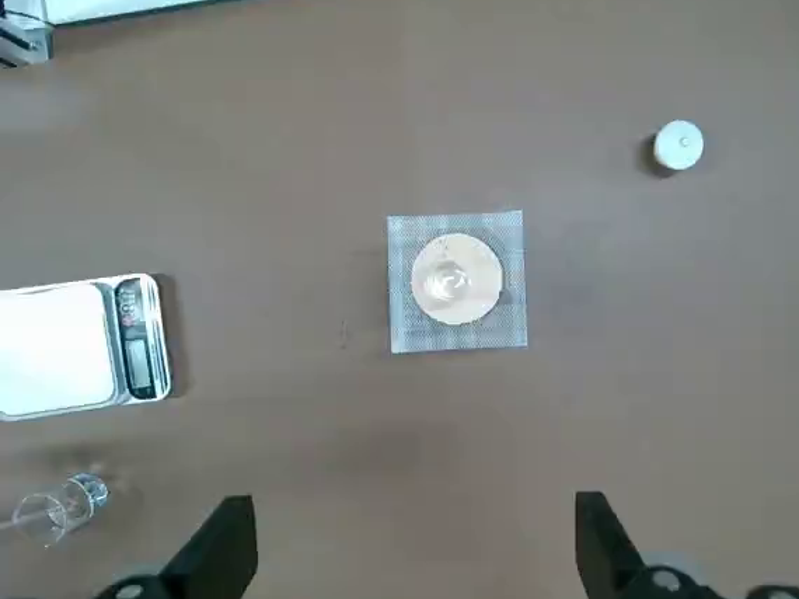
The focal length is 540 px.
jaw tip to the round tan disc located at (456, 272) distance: 13.8 in
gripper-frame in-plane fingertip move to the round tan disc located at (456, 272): 0.5 in to the right, 1.8 in up
